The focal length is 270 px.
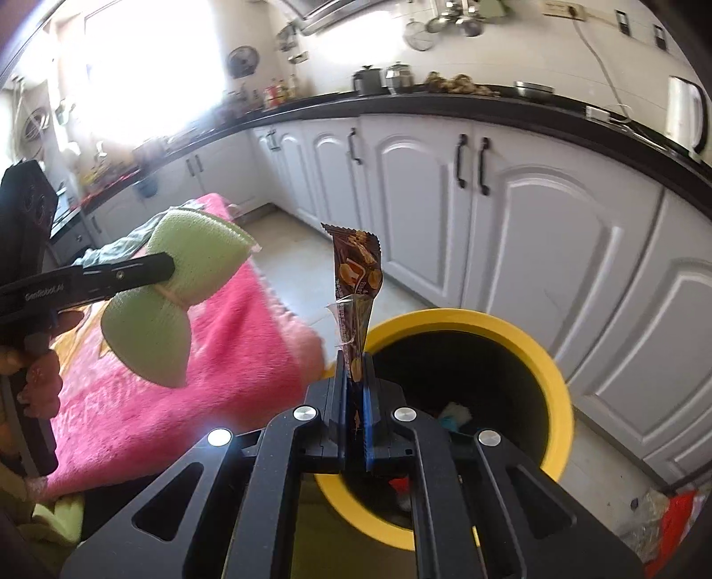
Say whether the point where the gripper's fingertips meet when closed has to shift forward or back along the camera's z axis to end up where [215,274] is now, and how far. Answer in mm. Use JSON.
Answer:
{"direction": "forward", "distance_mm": 42}

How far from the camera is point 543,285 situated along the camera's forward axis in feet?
1.623

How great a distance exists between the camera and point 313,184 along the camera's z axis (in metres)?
1.183

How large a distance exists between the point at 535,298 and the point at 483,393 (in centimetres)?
32.5

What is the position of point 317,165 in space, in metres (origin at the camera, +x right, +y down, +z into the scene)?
(-0.153, -0.539, 1.056)

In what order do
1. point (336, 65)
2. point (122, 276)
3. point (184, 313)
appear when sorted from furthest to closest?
point (336, 65)
point (184, 313)
point (122, 276)

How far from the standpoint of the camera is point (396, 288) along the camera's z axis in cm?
112.6

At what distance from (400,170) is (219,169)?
1422mm

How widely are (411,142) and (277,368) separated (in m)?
0.617

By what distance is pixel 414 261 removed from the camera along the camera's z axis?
87.1 cm

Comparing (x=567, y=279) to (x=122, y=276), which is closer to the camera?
(x=122, y=276)

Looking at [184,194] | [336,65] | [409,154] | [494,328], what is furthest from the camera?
[184,194]

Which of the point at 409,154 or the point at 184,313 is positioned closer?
the point at 184,313

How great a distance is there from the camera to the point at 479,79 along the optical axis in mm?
749

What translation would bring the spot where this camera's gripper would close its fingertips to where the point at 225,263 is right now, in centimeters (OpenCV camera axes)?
(-9.0, -5.7, 4.5)

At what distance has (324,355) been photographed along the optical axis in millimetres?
290

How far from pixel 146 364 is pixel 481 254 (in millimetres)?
674

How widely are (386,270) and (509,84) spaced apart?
90.5 cm

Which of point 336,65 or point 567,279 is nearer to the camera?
point 567,279

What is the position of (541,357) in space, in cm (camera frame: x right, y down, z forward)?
(21.2, 7.2, 24.9)

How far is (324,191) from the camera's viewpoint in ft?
3.721

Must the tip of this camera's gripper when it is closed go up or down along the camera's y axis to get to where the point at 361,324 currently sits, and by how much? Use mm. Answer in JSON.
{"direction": "up", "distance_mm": 25}

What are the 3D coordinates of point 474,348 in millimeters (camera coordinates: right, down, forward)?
(154, 71, 321)

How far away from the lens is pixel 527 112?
1.035 ft

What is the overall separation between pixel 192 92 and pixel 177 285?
239.0 cm

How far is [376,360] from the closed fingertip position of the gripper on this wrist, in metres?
0.205

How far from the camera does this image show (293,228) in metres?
1.694
